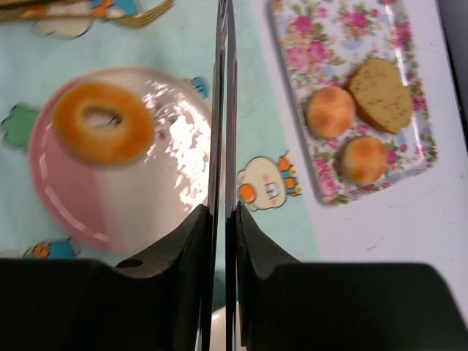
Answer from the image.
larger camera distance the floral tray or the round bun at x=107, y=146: the floral tray
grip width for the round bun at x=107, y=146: 3.5 in
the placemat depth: 11.8 in
